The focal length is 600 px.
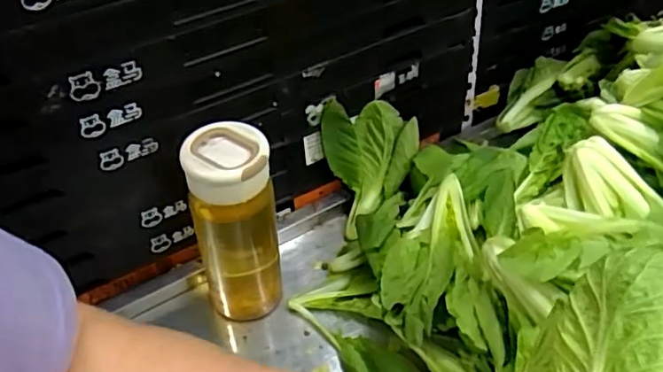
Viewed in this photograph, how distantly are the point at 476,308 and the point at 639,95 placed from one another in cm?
23.8

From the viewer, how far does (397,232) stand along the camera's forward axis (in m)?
0.573

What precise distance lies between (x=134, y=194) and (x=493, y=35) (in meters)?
0.496

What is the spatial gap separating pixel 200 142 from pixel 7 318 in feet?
0.828

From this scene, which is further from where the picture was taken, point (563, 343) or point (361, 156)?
point (361, 156)

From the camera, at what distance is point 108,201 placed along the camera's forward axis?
54.4 centimetres

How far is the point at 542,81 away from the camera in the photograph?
79.6 centimetres

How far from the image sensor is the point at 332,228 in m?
0.689

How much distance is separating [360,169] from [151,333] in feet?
1.175

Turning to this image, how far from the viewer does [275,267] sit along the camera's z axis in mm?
615

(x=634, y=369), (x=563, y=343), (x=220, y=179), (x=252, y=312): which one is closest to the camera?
(x=634, y=369)

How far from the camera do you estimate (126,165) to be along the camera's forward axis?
0.533 metres

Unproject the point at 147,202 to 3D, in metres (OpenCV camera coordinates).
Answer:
(-0.174, 0.016, 0.567)

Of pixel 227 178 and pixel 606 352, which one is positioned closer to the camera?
pixel 606 352

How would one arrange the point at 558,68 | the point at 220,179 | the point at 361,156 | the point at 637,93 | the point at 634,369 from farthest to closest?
the point at 558,68 → the point at 361,156 → the point at 637,93 → the point at 220,179 → the point at 634,369

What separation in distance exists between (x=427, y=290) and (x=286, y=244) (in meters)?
0.212

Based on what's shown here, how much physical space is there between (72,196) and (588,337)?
43.5 cm

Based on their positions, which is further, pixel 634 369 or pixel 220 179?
pixel 220 179

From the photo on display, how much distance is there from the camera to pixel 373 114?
65.4cm

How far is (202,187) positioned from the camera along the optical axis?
47.4cm

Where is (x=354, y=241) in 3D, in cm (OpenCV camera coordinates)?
(2.5, 6.2, 66.9)

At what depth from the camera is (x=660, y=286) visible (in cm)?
23.8

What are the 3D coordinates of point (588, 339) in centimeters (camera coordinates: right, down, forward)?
(10.7, 6.4, 24.8)
